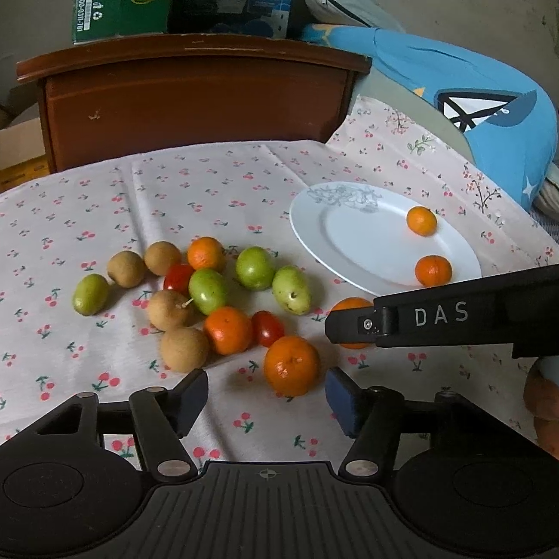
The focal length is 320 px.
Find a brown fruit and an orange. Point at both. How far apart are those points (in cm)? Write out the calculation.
Brown fruit: pixel (183, 350), depth ≈ 17.5 cm
Orange: pixel (290, 361), depth ≈ 17.3 cm
Offset in the image plane ≈ 6.0 cm
Depth offset = 17.5 − 17.3 = 0.2 cm
Distance = √(offset in the image plane² + depth offset²) = √(6.0² + 0.2²) = 6.0 cm
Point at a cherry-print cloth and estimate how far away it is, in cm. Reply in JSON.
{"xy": [9, 350], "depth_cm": 17.0}
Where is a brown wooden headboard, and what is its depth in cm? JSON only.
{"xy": [116, 97], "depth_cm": 31.3}
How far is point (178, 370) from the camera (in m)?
0.178
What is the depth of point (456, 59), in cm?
26.9
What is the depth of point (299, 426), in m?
0.172
